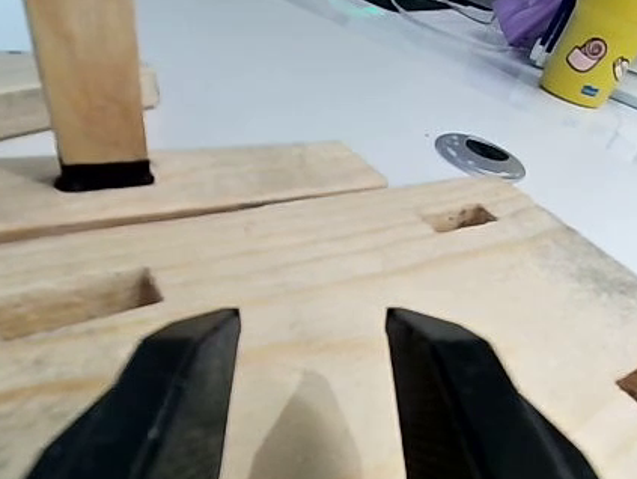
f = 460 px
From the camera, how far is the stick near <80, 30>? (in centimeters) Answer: 12.7 cm.
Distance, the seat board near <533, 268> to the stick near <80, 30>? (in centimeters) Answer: 16.0 cm.
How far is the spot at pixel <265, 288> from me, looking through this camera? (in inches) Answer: 5.0 in.
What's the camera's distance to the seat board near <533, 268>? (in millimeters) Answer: 169 mm.
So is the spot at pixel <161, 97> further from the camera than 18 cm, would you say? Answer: Yes.
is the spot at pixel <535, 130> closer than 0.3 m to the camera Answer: No.
